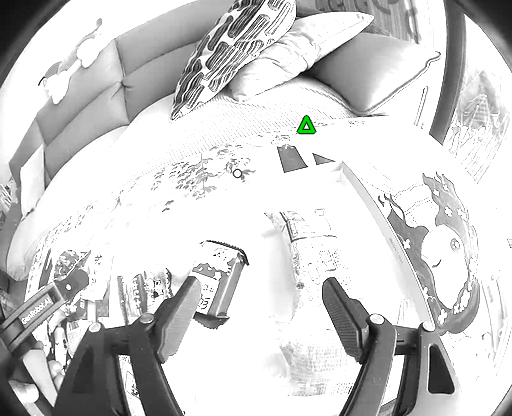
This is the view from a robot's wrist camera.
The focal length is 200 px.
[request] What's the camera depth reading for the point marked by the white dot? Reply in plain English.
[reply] The camera is 10.2 in from the point marked by the white dot.
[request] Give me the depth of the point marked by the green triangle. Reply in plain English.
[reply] 11.9 in or so.
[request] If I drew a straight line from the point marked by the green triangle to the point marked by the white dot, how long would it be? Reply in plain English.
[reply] Close to 6.2 in.
